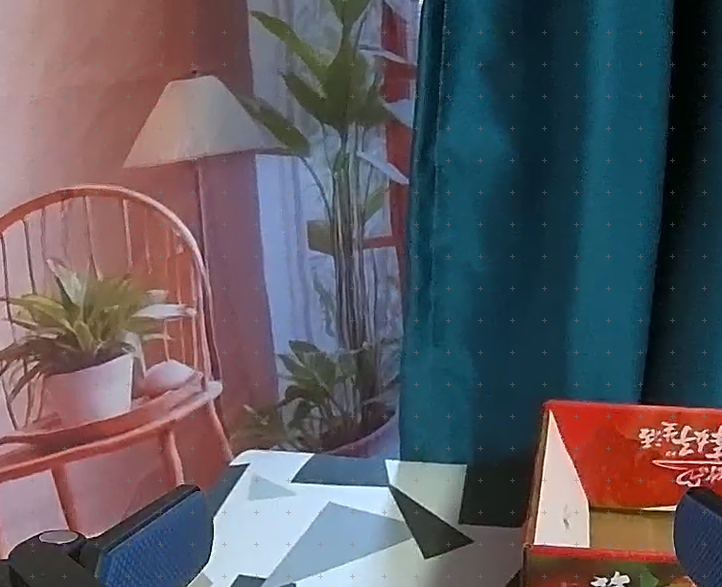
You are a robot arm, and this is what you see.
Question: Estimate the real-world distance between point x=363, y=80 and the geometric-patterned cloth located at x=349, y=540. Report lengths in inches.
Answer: My estimate is 32.8 inches.

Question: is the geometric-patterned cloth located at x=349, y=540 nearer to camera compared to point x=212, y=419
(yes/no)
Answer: yes

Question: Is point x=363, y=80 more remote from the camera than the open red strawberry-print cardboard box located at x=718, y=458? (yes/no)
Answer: yes

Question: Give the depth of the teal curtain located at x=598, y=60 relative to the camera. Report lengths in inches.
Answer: Roughly 21.8 inches.

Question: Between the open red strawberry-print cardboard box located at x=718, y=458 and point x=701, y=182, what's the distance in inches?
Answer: Looks like 10.6 inches.

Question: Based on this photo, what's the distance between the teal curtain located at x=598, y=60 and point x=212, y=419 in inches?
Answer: Straight line: 33.5 inches.

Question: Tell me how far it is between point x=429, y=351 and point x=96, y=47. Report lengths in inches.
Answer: Around 24.2 inches, point to point.

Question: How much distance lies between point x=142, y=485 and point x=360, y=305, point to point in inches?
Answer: It's about 20.1 inches.

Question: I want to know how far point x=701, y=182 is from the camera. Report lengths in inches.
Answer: Looks like 24.8 inches.

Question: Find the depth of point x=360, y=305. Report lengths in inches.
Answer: That's 52.1 inches.

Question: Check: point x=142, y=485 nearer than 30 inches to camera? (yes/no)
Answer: no

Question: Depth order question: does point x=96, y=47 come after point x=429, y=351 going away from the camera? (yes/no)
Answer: yes

